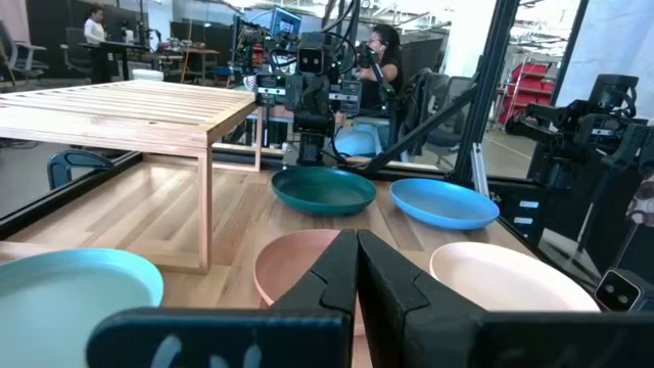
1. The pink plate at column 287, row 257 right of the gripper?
no
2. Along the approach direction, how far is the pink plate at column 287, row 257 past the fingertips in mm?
approximately 278 mm
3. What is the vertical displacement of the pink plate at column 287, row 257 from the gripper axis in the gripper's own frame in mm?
down 178 mm
